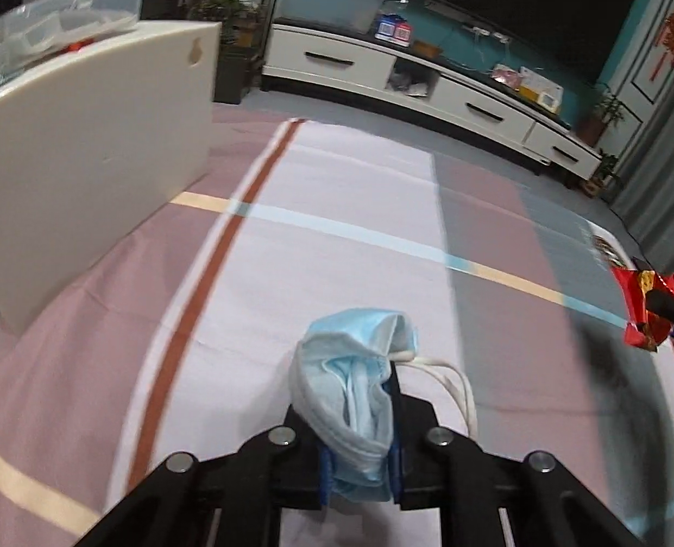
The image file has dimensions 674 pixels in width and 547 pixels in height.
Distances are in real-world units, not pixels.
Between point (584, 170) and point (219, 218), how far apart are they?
7.514 ft

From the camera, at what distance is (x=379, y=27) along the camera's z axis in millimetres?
1286

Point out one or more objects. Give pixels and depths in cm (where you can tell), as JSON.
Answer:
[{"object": "white TV cabinet", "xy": [426, 87], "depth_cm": 148.4}, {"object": "crumpled light-blue face mask", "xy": [353, 369], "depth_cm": 8.9}, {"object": "white board", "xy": [73, 158]}, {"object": "clear plastic box", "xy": [62, 17]}, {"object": "wrapper", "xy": [643, 310]}]

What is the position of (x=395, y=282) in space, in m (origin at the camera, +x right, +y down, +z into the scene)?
(0.037, 0.006, 0.210)

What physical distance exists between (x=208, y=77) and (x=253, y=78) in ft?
4.824

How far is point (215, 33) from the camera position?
0.515ft

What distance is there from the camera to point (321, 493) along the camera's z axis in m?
0.063

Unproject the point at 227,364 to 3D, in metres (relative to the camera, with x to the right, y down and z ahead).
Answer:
(-0.052, 0.042, 0.147)

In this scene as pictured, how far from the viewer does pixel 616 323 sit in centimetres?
25.1

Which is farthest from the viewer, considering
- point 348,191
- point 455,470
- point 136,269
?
point 348,191

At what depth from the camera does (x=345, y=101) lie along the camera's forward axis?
5.108ft

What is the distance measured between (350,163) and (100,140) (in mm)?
220

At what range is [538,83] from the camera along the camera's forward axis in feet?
4.980

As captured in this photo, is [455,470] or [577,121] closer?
[455,470]

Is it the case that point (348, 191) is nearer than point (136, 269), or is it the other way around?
point (136, 269)

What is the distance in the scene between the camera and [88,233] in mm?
147

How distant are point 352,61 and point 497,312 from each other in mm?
1557

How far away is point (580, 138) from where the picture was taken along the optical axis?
1.628 meters
